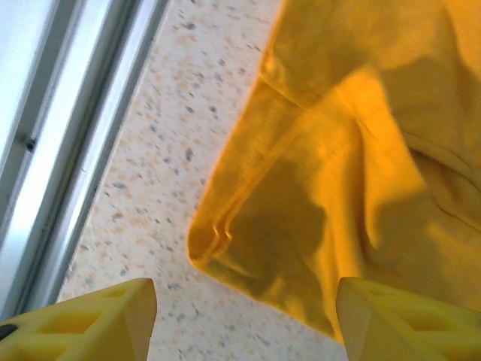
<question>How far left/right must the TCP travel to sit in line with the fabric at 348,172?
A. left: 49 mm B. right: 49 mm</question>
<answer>B. right: 49 mm</answer>
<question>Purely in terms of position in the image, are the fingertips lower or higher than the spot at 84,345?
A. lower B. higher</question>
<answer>B. higher</answer>
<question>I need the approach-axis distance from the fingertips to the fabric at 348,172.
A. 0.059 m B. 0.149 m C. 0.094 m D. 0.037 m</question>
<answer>A. 0.059 m</answer>
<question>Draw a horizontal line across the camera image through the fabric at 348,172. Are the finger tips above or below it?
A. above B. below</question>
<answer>B. below</answer>
